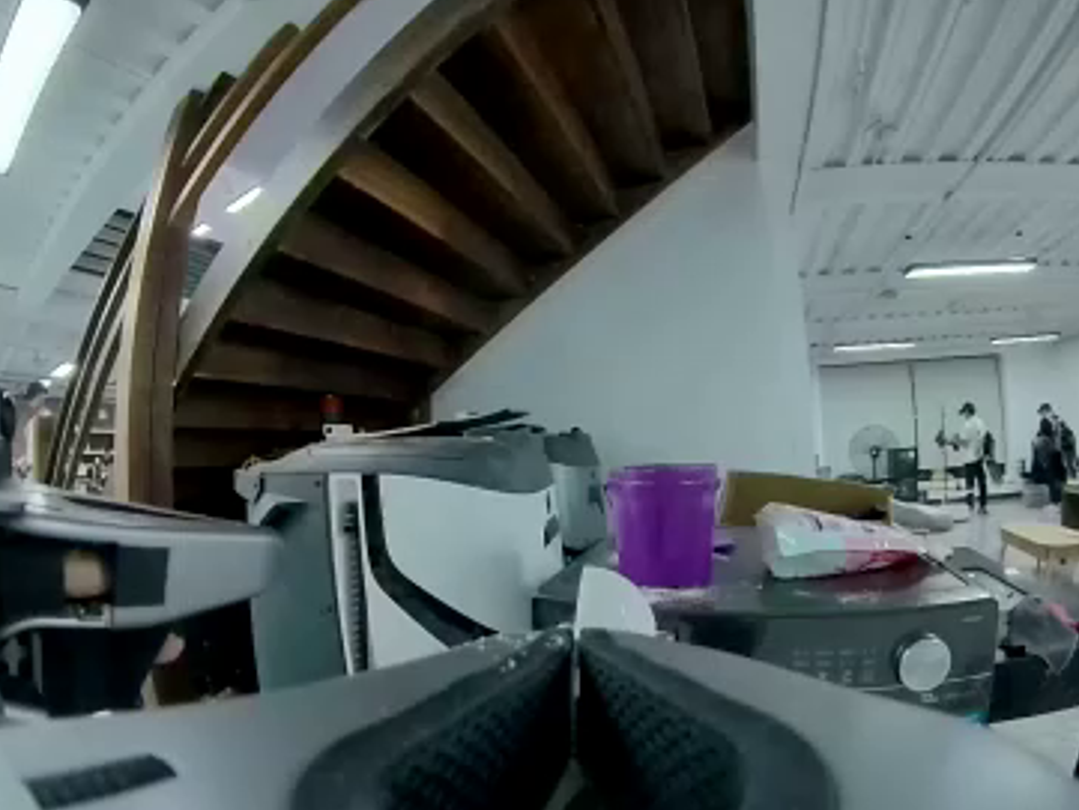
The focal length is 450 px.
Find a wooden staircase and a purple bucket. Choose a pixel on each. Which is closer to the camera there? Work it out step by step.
Wooden staircase: at (494, 115), depth ≈ 127.0 cm
Purple bucket: at (665, 524), depth ≈ 59.1 cm
Depths: 59.1 < 127.0
Closer: purple bucket
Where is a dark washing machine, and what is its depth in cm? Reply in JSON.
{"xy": [859, 629], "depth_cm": 43.0}
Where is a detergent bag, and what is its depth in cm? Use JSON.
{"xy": [838, 542], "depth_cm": 56.7}
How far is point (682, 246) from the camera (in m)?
1.943
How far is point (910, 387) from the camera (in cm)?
432.6
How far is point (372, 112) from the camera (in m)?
0.911
